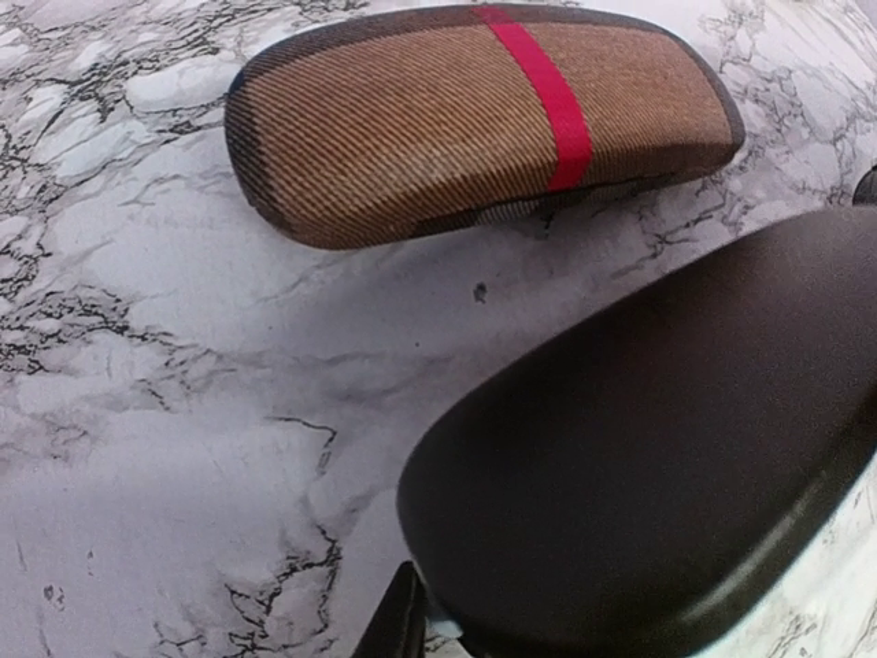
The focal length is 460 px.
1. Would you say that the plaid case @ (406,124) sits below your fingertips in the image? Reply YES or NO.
NO
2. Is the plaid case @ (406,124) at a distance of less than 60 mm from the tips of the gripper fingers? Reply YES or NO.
NO
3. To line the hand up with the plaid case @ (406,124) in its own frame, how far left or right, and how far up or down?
left 9 mm; up 90 mm
